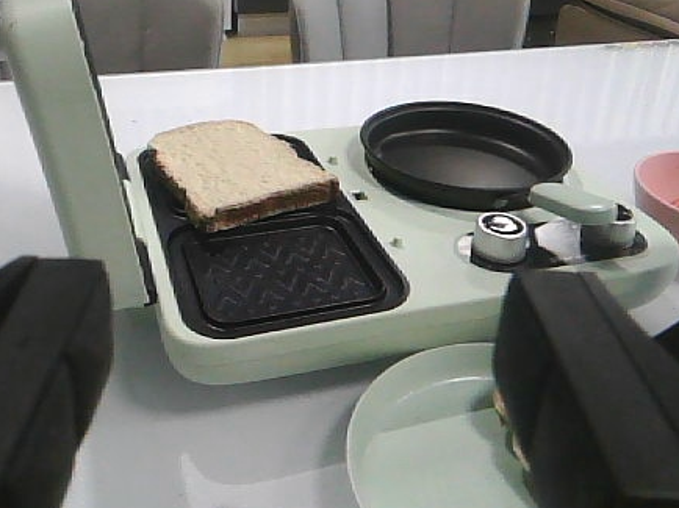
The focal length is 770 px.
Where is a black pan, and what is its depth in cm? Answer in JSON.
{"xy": [463, 157], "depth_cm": 63.9}
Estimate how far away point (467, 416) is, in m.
0.437
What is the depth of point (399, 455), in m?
0.409
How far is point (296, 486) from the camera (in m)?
0.396
